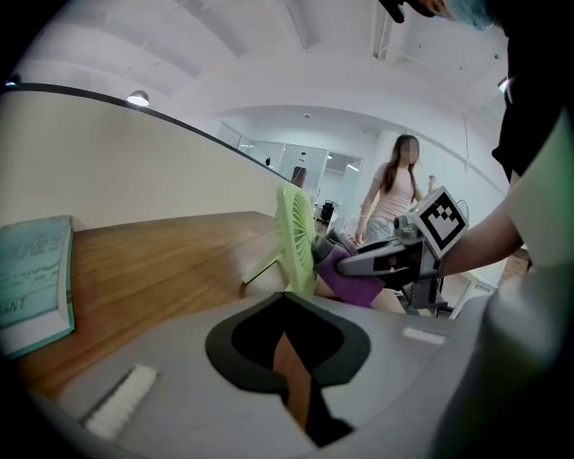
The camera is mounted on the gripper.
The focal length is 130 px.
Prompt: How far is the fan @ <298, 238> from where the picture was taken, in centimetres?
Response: Maybe 15 cm.

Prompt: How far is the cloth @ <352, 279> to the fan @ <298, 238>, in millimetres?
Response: That's roughly 114 mm.

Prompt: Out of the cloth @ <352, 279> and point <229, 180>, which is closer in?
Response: The cloth @ <352, 279> is the nearer one.

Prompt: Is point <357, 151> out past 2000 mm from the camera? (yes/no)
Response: Yes.

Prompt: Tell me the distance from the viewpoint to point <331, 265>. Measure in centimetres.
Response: 20 cm.

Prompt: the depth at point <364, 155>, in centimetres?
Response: The camera is 300 cm from point <364, 155>.

